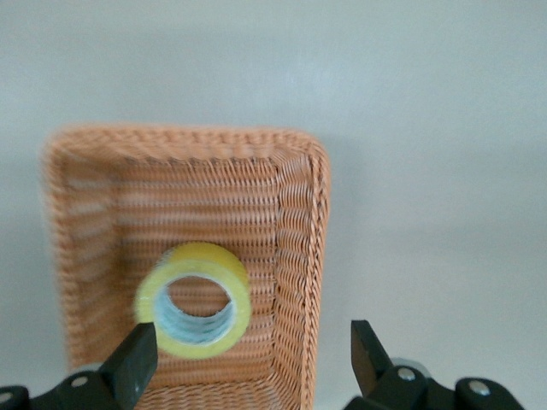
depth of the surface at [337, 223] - 368 mm
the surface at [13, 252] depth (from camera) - 338 mm
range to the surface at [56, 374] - 372 mm
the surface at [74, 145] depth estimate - 280 mm
